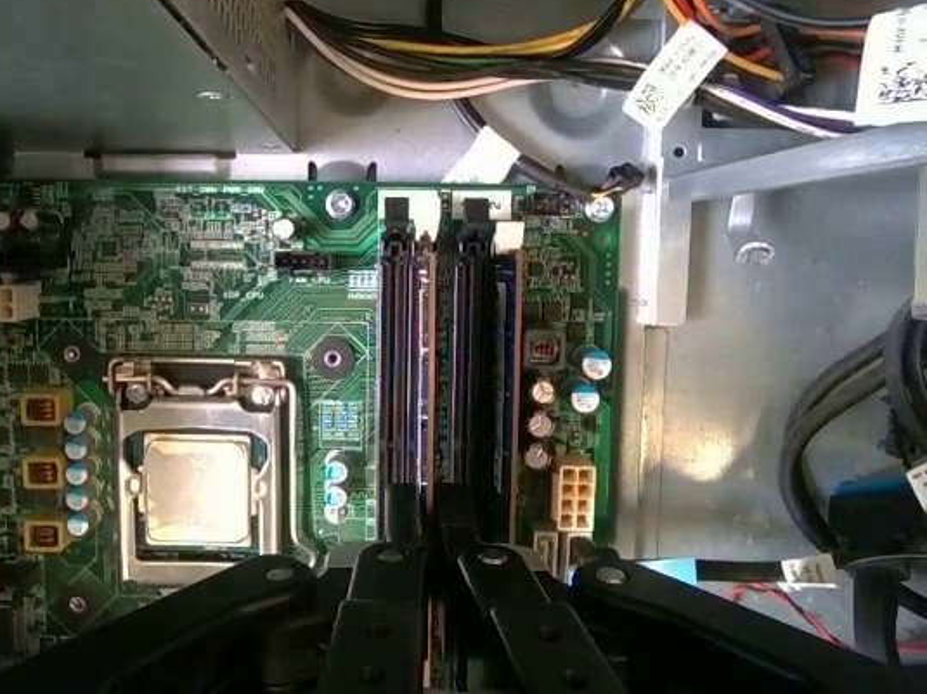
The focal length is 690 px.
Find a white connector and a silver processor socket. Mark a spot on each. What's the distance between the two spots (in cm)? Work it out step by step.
White connector: pixel (576, 495), depth ≈ 18.6 cm
Silver processor socket: pixel (201, 481), depth ≈ 19.4 cm
Gap across the image ≈ 10.4 cm
Depth gap = 19.4 - 18.6 = 0.8 cm
Distance = √(gap across the image² + depth gap²) = √(10.4² + 0.8²) = 10.4 cm
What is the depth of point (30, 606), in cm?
20.2
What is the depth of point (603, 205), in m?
0.190
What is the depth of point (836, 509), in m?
0.205
